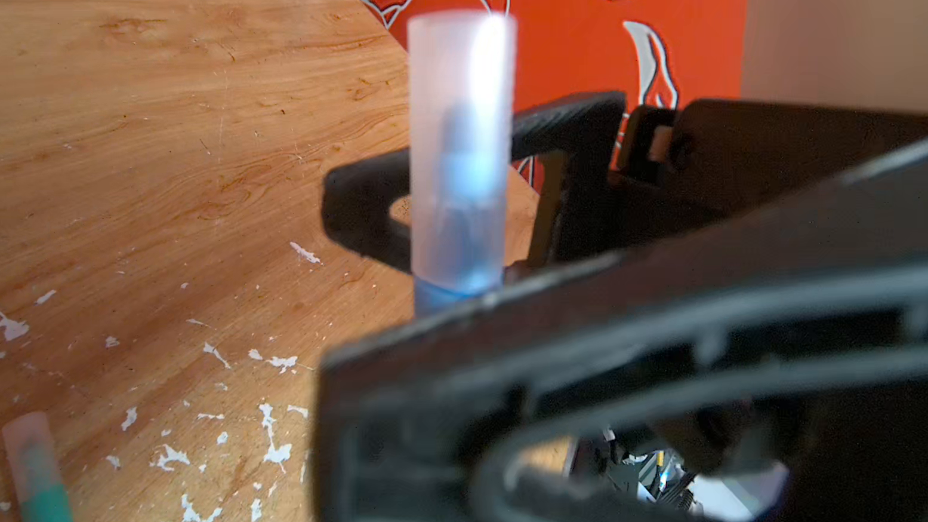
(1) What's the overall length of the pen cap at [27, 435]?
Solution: 3.5cm
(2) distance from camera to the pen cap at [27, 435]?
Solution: 19.4cm
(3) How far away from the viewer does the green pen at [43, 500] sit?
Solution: 18.6cm
